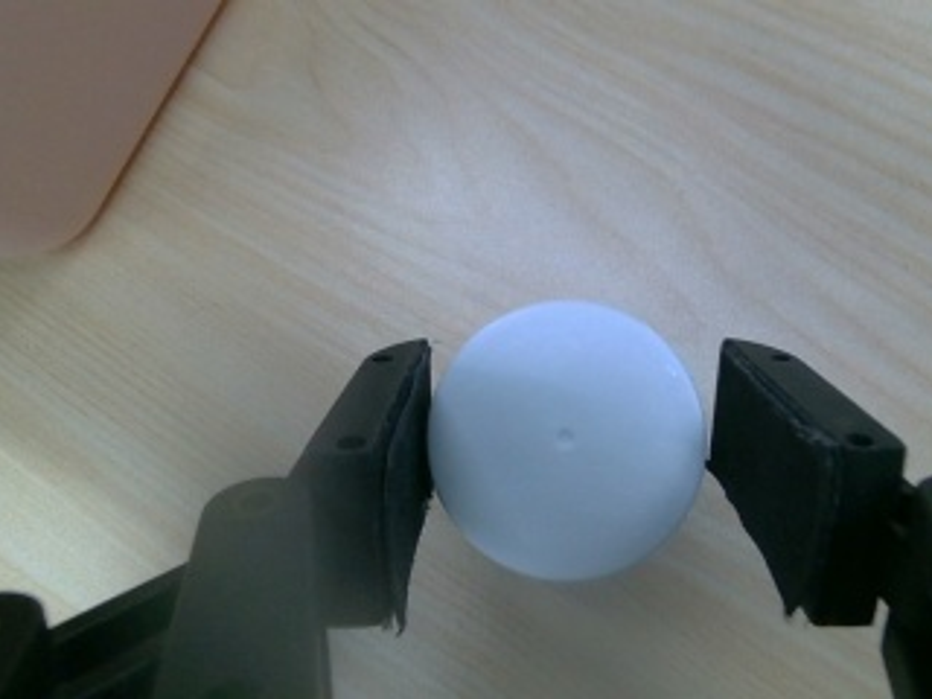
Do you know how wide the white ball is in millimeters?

Something like 38 millimetres.

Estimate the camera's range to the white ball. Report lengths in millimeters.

The white ball sits about 85 millimetres away.

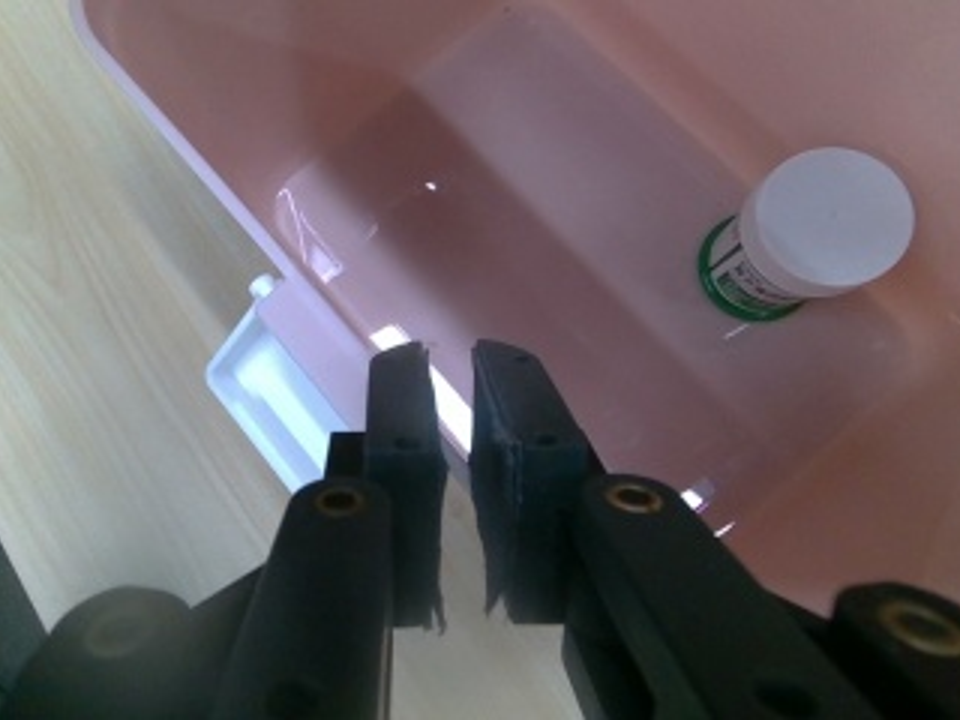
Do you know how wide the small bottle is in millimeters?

Something like 38 millimetres.

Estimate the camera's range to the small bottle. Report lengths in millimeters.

The small bottle sits about 178 millimetres away.

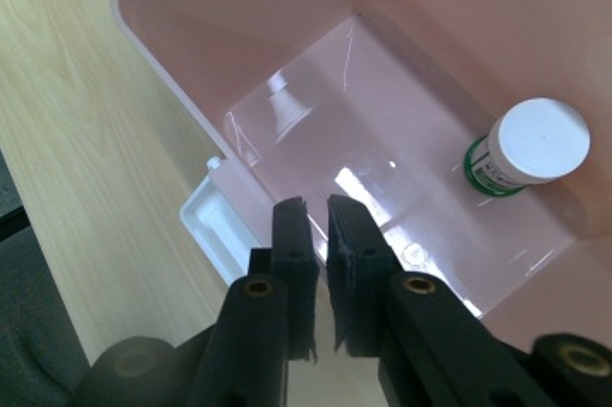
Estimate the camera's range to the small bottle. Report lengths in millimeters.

The small bottle sits about 178 millimetres away.

